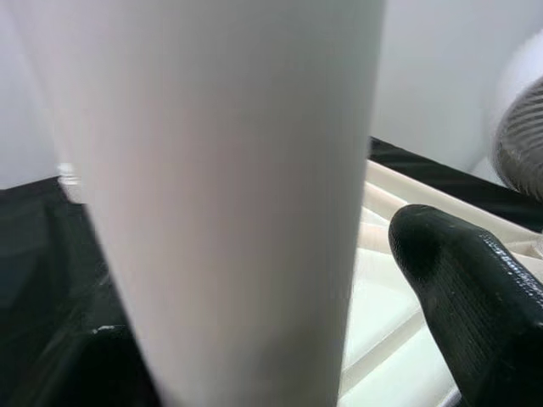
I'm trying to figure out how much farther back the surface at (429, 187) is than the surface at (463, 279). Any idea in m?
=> 0.346 m
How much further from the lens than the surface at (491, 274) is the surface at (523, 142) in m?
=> 0.377 m
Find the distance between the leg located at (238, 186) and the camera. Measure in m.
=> 0.055 m
